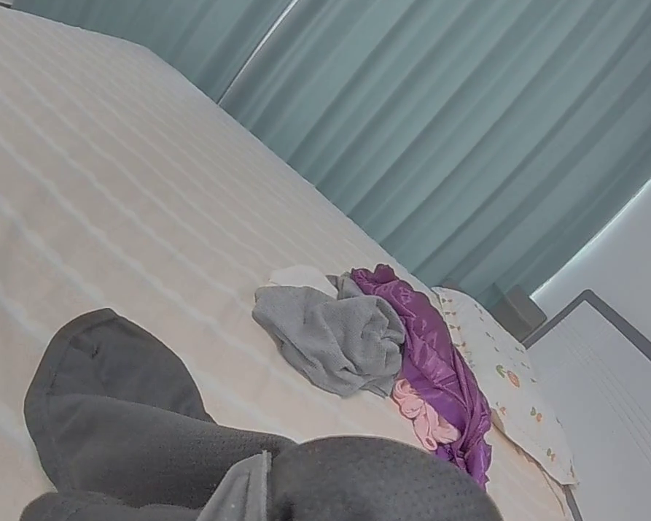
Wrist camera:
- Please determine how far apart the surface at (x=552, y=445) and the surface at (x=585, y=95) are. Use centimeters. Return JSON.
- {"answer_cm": 141.1}
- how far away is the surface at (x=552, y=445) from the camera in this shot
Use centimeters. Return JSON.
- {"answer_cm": 84.8}
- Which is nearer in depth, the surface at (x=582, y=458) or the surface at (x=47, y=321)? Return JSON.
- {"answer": "surface at (x=47, y=321)"}
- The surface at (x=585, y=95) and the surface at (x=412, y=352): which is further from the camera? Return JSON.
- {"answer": "surface at (x=585, y=95)"}
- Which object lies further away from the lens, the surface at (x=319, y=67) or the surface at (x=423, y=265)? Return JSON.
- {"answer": "surface at (x=423, y=265)"}
